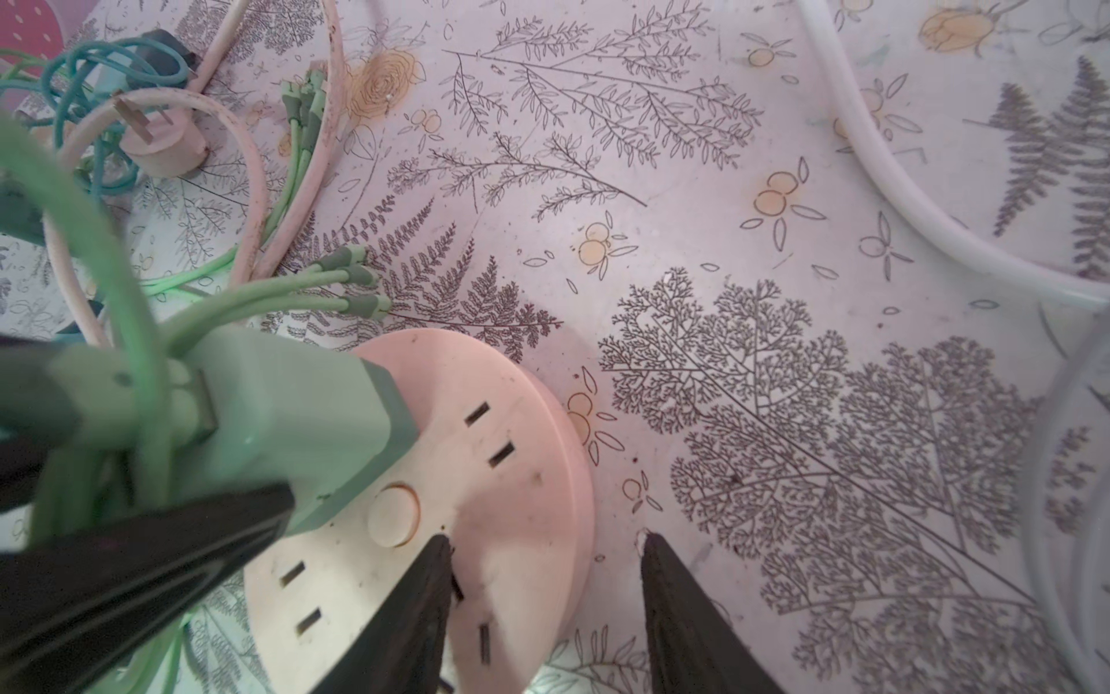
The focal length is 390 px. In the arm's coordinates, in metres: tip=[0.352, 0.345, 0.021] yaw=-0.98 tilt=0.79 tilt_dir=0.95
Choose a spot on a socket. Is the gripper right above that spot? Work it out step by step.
Socket: at (515, 475)
Spot straight below the gripper: (544, 559)
Error right in the image ≈ -0.005 m
Error up in the image ≈ 0.018 m
Image right, in the arm's axes = (cos(yaw), sin(yaw)) = (cos(-0.98), sin(-0.98)) = (0.557, -0.830)
Image up, in the arm's axes = (-sin(yaw), cos(yaw)) = (0.830, 0.557)
Move = error right * image right + error up * image up = -0.005 * (0.557, -0.830) + 0.018 * (0.830, 0.557) = (0.012, 0.014) m
Target = tip + move = (0.352, 0.345) + (0.012, 0.014) = (0.364, 0.359) m
Distance to move = sqrt(0.012^2 + 0.014^2) = 0.018 m
Lined up (within 0.02 m)? 0.018 < 0.02, so yes
